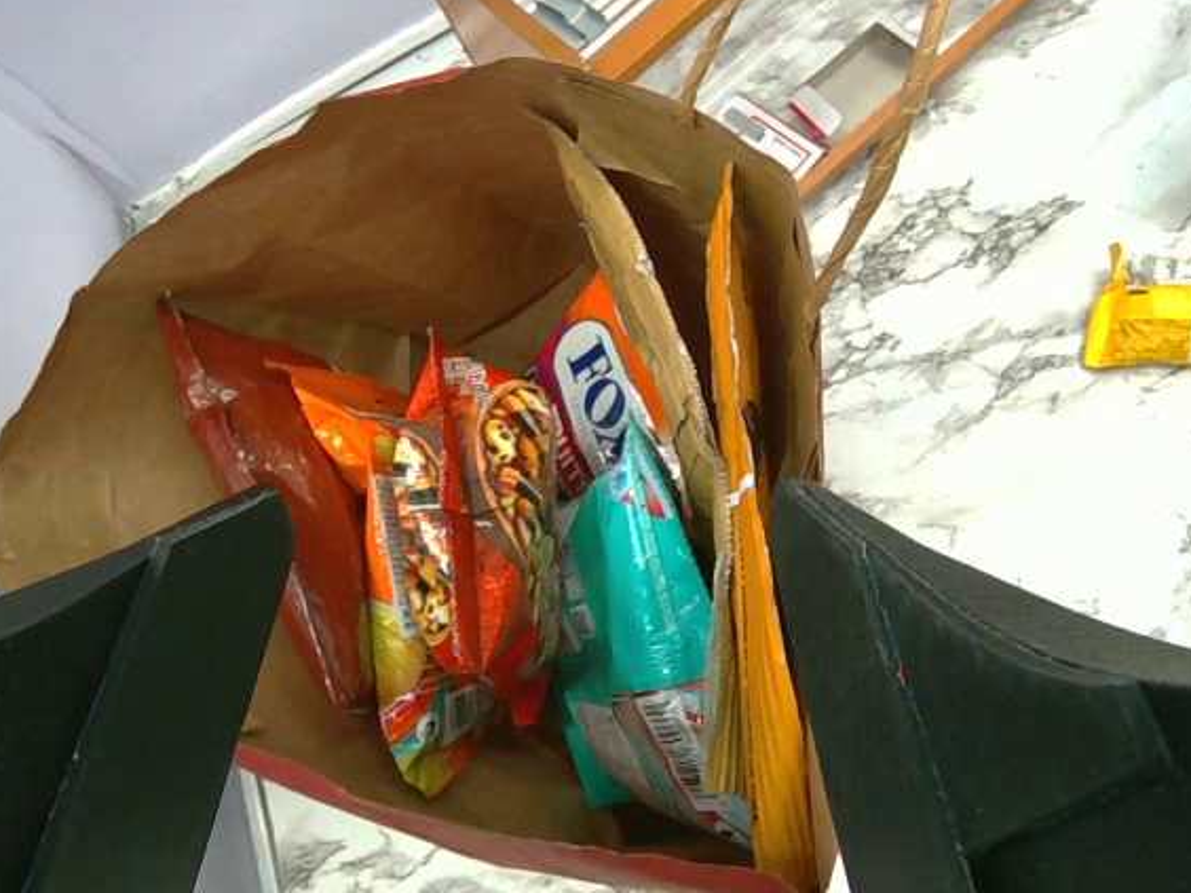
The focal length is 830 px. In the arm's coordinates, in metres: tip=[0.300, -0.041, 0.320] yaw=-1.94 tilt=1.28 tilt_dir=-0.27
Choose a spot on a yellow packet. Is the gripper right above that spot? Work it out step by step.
Yellow packet: pixel (1164, 311)
Going straight down, the gripper lands at: (649, 590)
Gap right in the image ≈ 0.220 m
Gap up in the image ≈ 0.143 m
Image right, in the arm's axes = (cos(yaw), sin(yaw)) = (cos(-1.94), sin(-1.94)) = (-0.361, -0.933)
Image up, in the arm's axes = (-sin(yaw), cos(yaw)) = (0.933, -0.361)
Move = gap right × image right + gap up × image up = 0.220 × (-0.361, -0.933) + 0.143 × (0.933, -0.361) = (0.054, -0.257) m
Goal = tip + move = (0.300, -0.041) + (0.054, -0.257) = (0.354, -0.298) m
Distance to move = √(0.054² + (-0.257)²) = 0.263 m
Lined up (within 0.02 m)? 0.263 ≥ 0.02, so no
